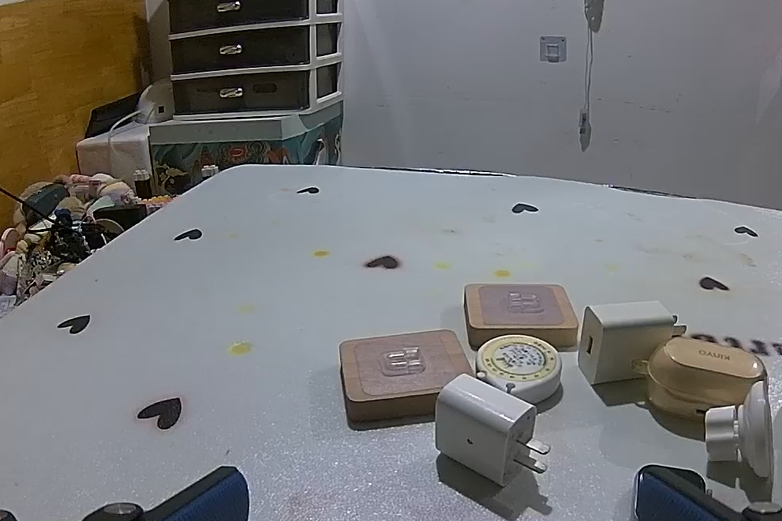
At which pixel can you see a white round mount, and how far away, in cm?
Answer: 742,431, 27.1cm
Locate a white plug adapter and estimate the distance from the camera (cm).
Answer: 485,427, 26.8cm
